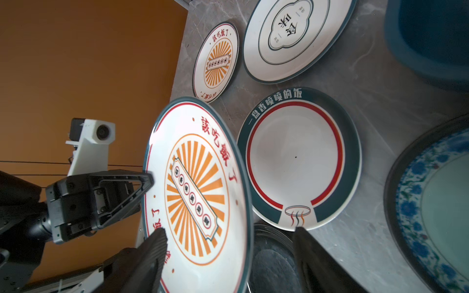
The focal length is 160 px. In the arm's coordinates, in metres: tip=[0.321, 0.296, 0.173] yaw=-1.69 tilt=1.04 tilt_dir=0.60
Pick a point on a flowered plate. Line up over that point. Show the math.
Flowered plate: at (422, 219)
Where the gripper would land: (241, 231)
Error right in the picture ~ 0.078 m
Error up in the picture ~ -0.001 m
Picture right, in the arm's axes = (cos(yaw), sin(yaw)) = (cos(-1.69), sin(-1.69)) = (-0.119, -0.993)
Picture up, in the arm's axes = (-sin(yaw), cos(yaw)) = (0.993, -0.119)
Move = error right * picture right + error up * picture up = 0.078 * (-0.119, -0.993) + (-0.001) * (0.993, -0.119) = (-0.010, -0.077) m
Target = tip + move = (0.321, 0.296) + (-0.010, -0.077) = (0.311, 0.219) m
Distance to move = sqrt((-0.010)**2 + (-0.077)**2) = 0.078 m
Already lined up (within 0.02 m)? 0.078 >= 0.02, so no
